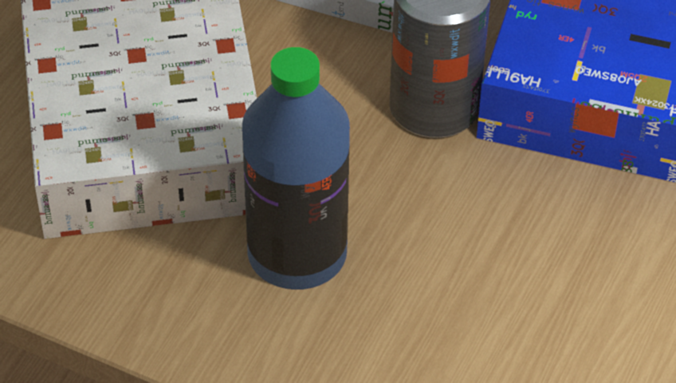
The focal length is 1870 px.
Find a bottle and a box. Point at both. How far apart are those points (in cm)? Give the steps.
Bottle: pixel (296, 175), depth ≈ 117.1 cm
Box: pixel (135, 111), depth ≈ 128.6 cm
Difference across the image ≈ 12.1 cm
Depth difference = 128.6 − 117.1 = 11.5 cm
Total distance = √(difference across the image² + depth difference²) = √(12.1² + 11.5²) = 16.7 cm
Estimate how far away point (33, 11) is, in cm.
134.8
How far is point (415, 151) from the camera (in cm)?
134.2
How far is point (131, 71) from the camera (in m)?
1.31
